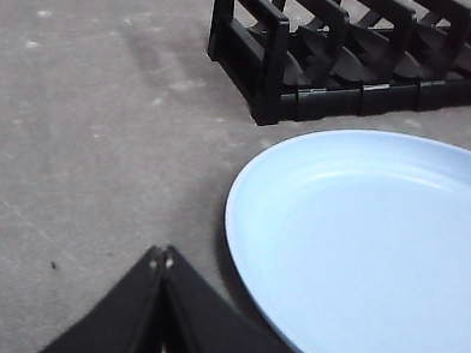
**how much do we shift the wrist sideways to center the fingers on the plate at 383,249
Give it in millimeters. No need to be exact.**
Right: 118 mm.

**How far from the camera would you say the plate at 383,249 is (millimeters)? No need to be exact.**
292 mm.

